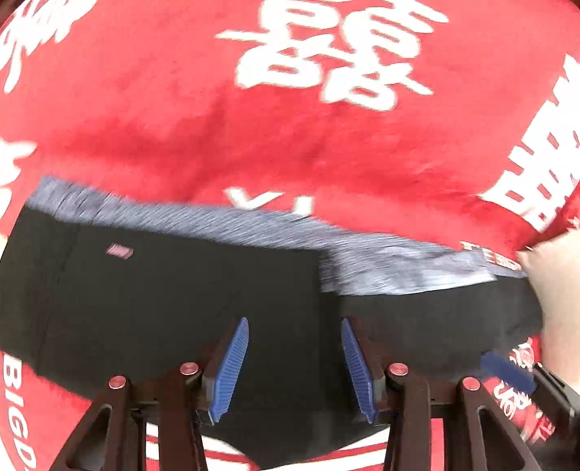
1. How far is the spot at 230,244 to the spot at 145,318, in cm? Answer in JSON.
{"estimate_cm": 10.0}
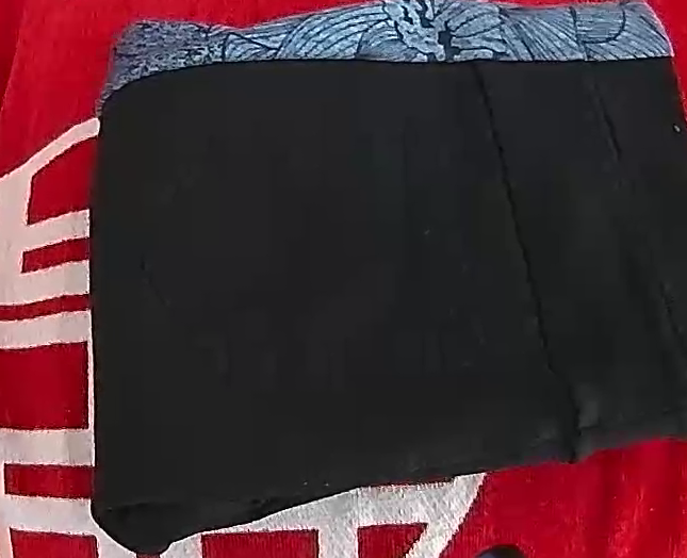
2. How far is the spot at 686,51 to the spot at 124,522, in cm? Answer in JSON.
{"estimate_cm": 44.4}
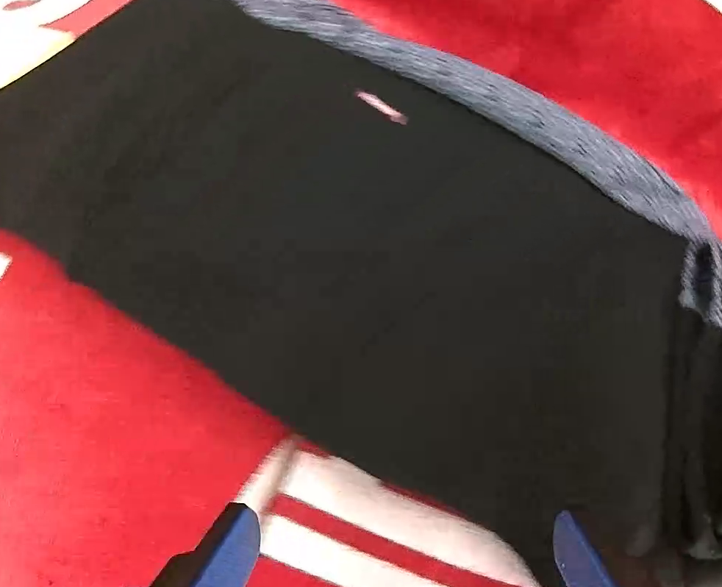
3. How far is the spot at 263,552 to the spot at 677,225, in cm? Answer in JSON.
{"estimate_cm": 25.3}
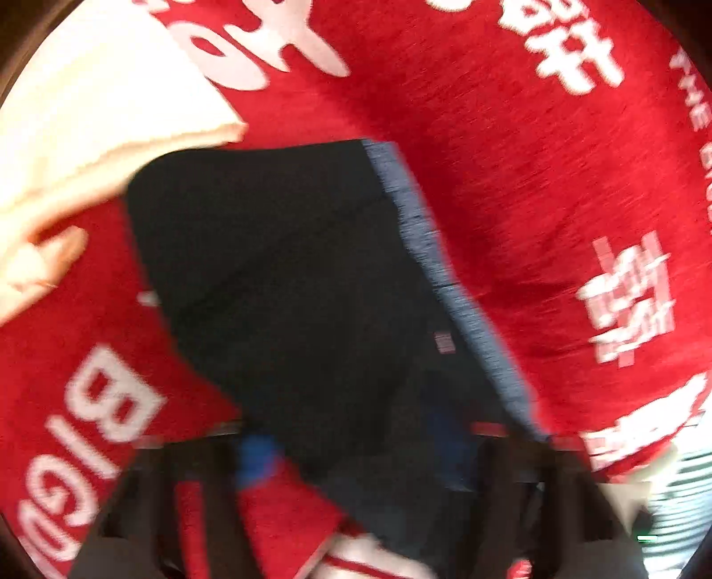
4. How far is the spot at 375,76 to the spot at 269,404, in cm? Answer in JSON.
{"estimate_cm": 24.6}
